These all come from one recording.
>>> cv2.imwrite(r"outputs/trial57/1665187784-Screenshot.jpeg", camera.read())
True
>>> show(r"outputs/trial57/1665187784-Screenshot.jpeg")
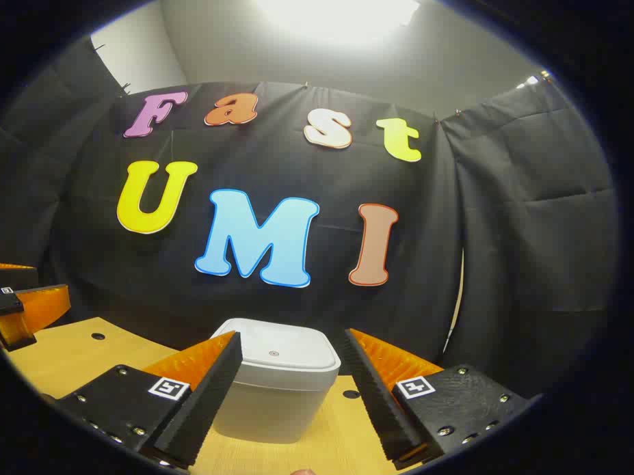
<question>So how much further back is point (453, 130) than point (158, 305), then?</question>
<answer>21.8 centimetres</answer>
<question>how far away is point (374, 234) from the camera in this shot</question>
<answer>69.0 centimetres</answer>
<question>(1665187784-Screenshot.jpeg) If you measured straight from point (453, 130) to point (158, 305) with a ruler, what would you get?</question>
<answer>146.6 centimetres</answer>
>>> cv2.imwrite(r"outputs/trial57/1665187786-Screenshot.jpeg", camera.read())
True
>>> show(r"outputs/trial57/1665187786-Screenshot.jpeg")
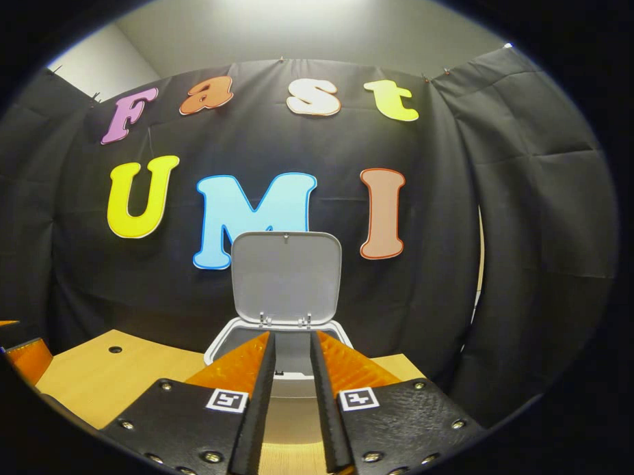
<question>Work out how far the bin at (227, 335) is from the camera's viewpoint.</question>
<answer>30.2 centimetres</answer>
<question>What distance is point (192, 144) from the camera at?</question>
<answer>54.6 centimetres</answer>
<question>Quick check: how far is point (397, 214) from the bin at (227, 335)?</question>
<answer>56.4 centimetres</answer>
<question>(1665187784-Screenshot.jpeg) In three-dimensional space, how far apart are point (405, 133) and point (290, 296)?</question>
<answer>85.2 centimetres</answer>
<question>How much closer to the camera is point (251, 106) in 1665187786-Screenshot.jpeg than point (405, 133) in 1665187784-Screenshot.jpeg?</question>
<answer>20.2 centimetres</answer>
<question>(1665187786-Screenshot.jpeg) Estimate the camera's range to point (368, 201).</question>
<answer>60.2 centimetres</answer>
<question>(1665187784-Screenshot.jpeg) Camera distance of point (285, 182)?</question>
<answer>66.0 centimetres</answer>
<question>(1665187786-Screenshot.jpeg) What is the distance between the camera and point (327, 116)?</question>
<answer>60.3 centimetres</answer>
